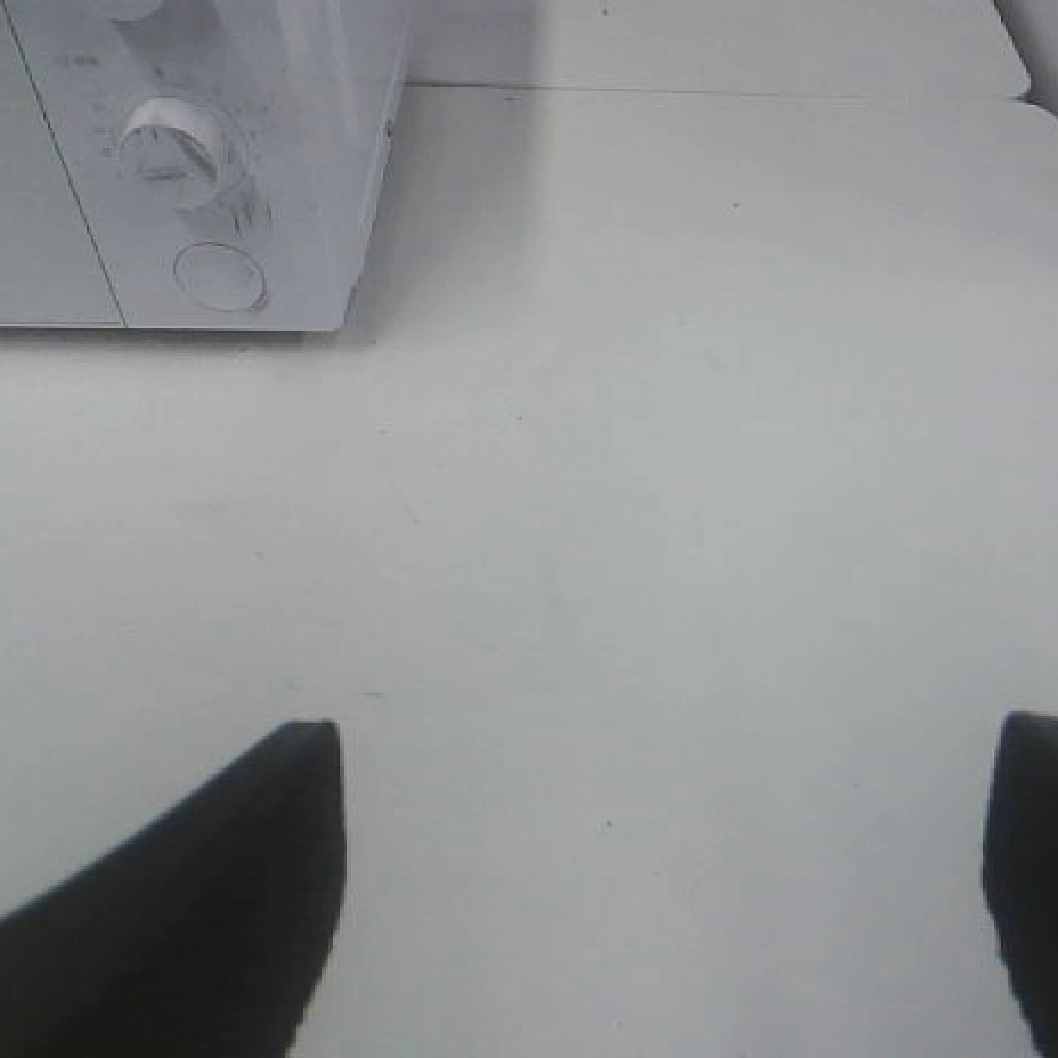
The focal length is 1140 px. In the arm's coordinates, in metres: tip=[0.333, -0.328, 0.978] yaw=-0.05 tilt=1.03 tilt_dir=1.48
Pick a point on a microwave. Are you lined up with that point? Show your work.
Microwave: at (158, 165)
Spot straight below the gripper: below the picture
Error right in the picture ≈ -0.172 m
Error up in the picture ≈ 0.312 m
Picture right, in the arm's axes = (cos(yaw), sin(yaw)) = (cos(-0.05), sin(-0.05)) = (0.999, -0.050)
Picture up, in the arm's axes = (-sin(yaw), cos(yaw)) = (0.050, 0.999)
Move = error right × picture right + error up × picture up = -0.172 × (0.999, -0.050) + 0.312 × (0.050, 0.999) = (-0.156, 0.320) m
New position = tip + move = (0.333, -0.328) + (-0.156, 0.320) = (0.177, -0.008) m
Distance to move = √((-0.156)² + 0.320²) = 0.356 m
Lined up (within 0.02 m)? 0.356 ≥ 0.02, so no
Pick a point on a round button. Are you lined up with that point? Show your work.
Round button: at (220, 274)
Spot straight below the gripper: below the picture
Error right in the picture ≈ -0.166 m
Error up in the picture ≈ 0.324 m
Picture right, in the arm's axes = (cos(yaw), sin(yaw)) = (cos(-0.05), sin(-0.05)) = (0.999, -0.050)
Picture up, in the arm's axes = (-sin(yaw), cos(yaw)) = (0.050, 0.999)
Move = error right × picture right + error up × picture up = -0.166 × (0.999, -0.050) + 0.324 × (0.050, 0.999) = (-0.150, 0.332) m
New position = tip + move = (0.333, -0.328) + (-0.150, 0.332) = (0.183, 0.004) m
Distance to move = √((-0.150)² + 0.332²) = 0.364 m
Lined up (within 0.02 m)? 0.364 ≥ 0.02, so no
